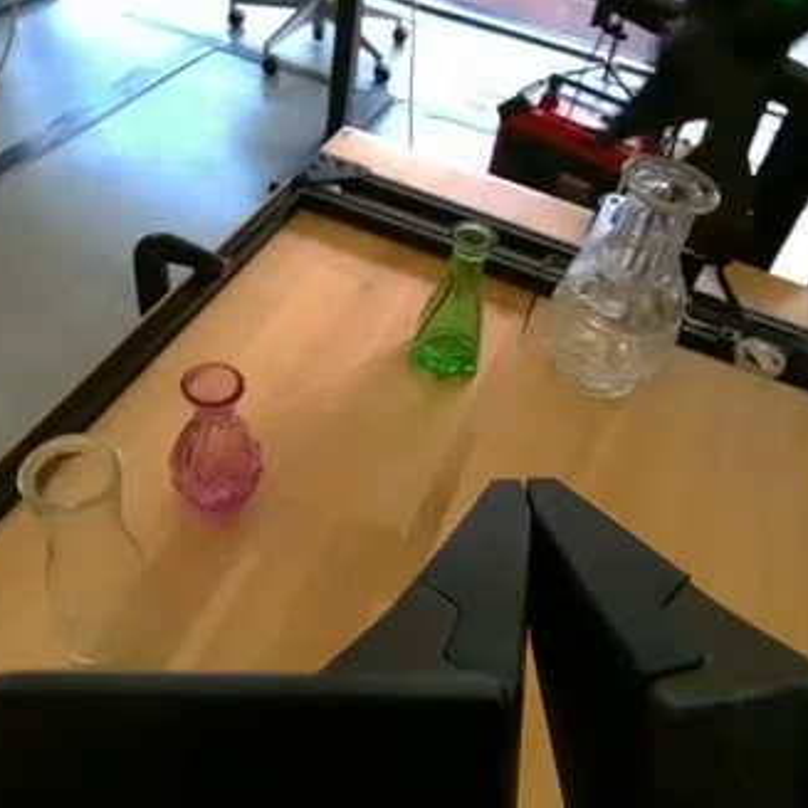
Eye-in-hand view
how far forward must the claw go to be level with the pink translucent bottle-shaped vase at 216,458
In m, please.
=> 0.358m.
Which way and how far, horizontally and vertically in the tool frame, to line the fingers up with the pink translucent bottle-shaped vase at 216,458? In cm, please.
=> Left 15.5cm / down 16.8cm.
